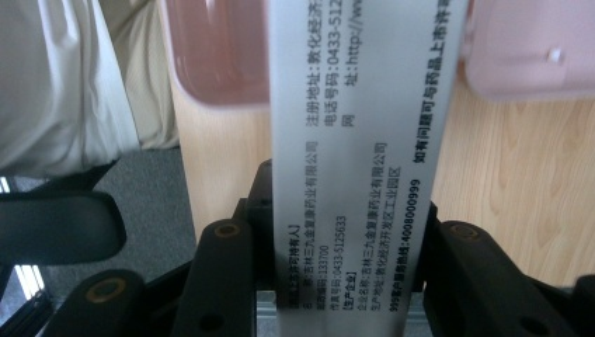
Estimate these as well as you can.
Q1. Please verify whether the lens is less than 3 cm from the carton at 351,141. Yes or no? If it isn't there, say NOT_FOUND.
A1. No

